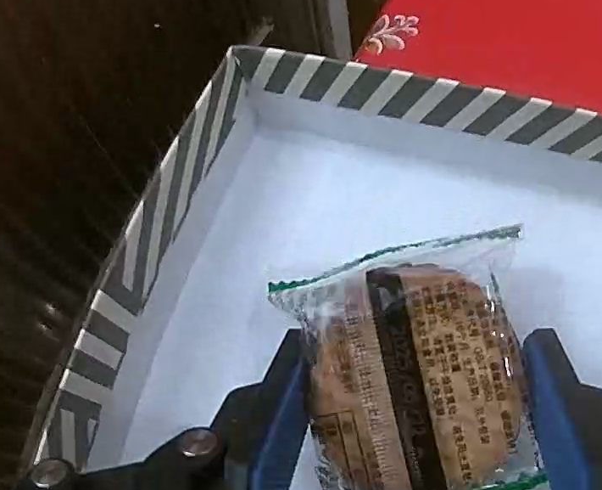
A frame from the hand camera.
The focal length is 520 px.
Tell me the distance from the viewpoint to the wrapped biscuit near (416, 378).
Close to 103mm.

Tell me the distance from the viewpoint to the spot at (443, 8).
Close to 196mm.

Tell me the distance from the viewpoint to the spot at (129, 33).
Close to 354mm.

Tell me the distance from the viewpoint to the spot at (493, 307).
Close to 107mm.

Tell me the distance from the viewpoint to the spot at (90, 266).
Close to 399mm.

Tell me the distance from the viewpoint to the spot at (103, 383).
Close to 123mm.

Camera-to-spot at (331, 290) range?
Looks like 116mm.

